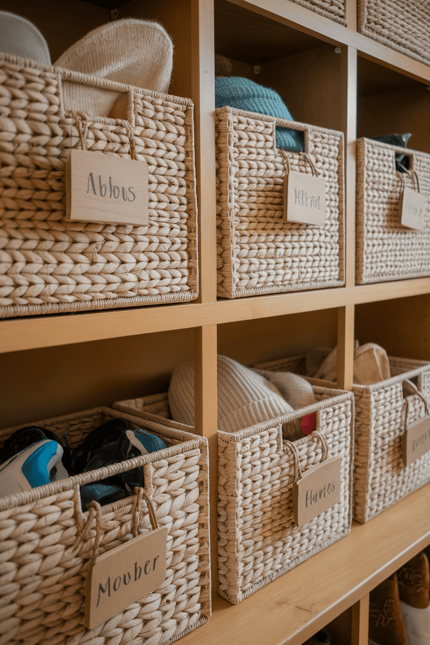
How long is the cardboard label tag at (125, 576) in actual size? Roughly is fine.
15 cm
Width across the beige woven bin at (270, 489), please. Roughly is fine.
33 cm
